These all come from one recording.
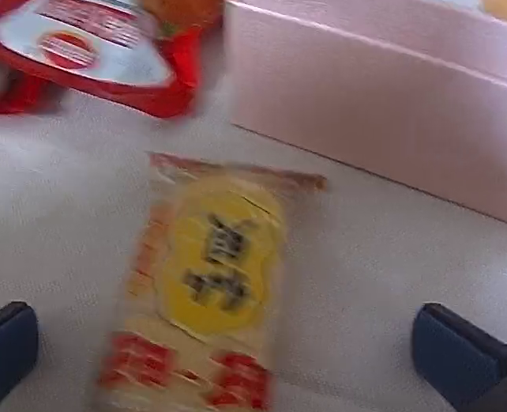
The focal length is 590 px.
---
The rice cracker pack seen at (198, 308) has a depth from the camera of 13.4 cm.
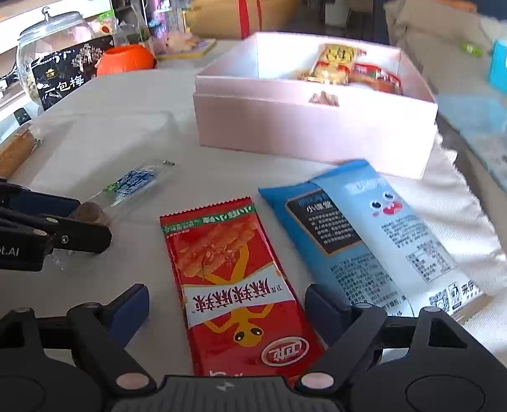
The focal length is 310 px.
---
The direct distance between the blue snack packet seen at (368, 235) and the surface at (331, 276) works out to 3.7 cm.
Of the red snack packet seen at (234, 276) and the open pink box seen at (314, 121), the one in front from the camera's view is the red snack packet.
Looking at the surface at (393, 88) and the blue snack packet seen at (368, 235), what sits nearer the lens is the blue snack packet seen at (368, 235).
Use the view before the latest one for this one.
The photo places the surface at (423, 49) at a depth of 15.1 cm.
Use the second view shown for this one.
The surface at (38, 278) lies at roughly 16.7 cm from the camera.
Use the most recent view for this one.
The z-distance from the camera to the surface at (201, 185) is 23.3 cm.
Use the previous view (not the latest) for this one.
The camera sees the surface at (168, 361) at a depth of 12.6 cm.
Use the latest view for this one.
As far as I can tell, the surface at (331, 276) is 15.2 cm from the camera.
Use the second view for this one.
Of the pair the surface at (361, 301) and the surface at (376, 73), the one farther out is the surface at (376, 73).
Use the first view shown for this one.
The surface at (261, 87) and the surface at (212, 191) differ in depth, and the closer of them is the surface at (212, 191).
